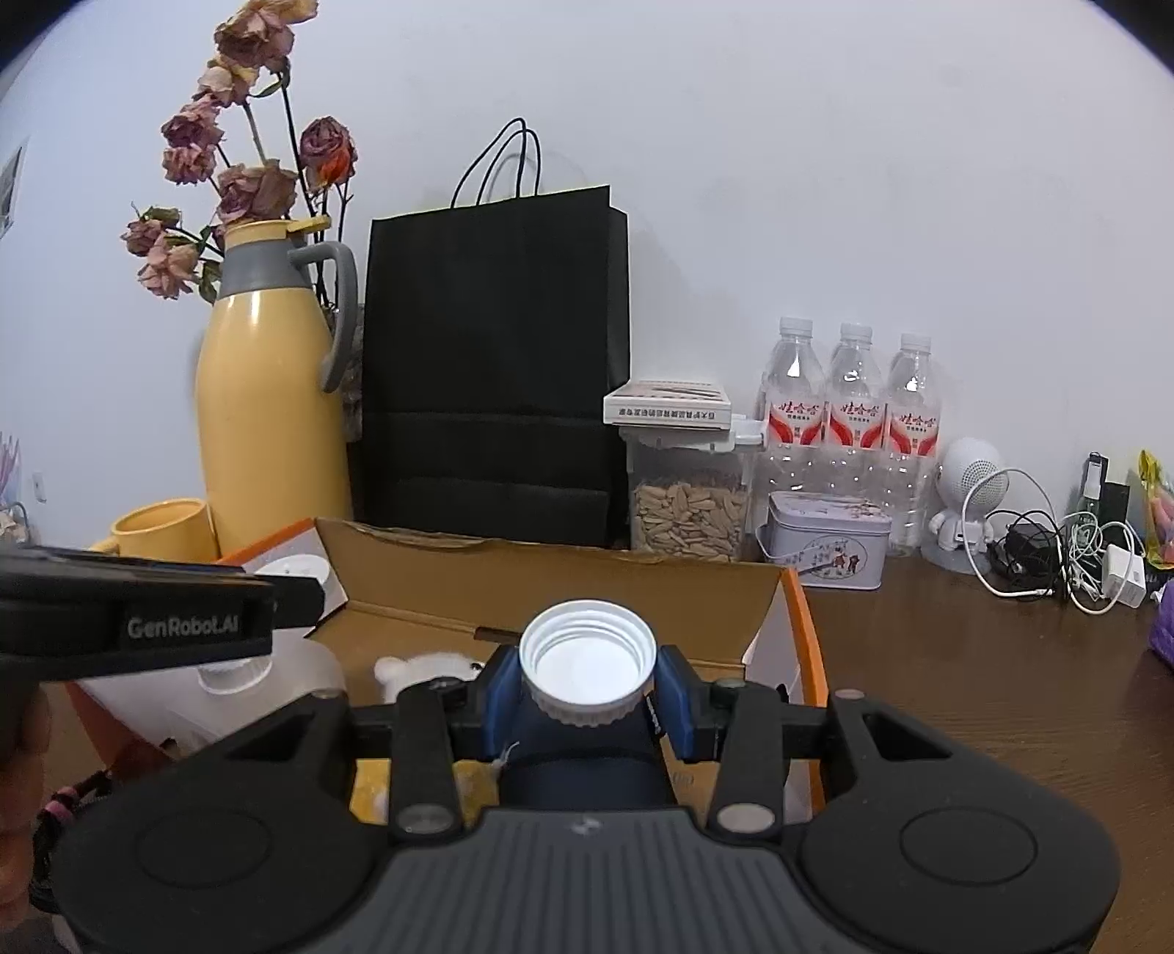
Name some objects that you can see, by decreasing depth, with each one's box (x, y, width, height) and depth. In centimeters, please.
- clear water bottle: [748, 318, 77, 213]; 47.4 cm
- clear water bottle: [822, 323, 64, 180]; 46.3 cm
- black paper bag: [360, 186, 270, 360]; 45.7 cm
- clear water bottle: [885, 334, 56, 222]; 45.4 cm
- clear plastic food container: [620, 415, 143, 146]; 44.3 cm
- dried rose: [138, 234, 60, 65]; 38.4 cm
- dried rose: [217, 159, 80, 66]; 36.9 cm
- yellow thermos jug: [196, 216, 161, 339]; 36.7 cm
- open cardboard box: [312, 520, 515, 300]; 36.4 cm
- dried rose: [299, 116, 59, 76]; 35.6 cm
- yellow mug: [91, 498, 128, 65]; 34.6 cm
- white plush toy: [374, 652, 110, 51]; 22.7 cm

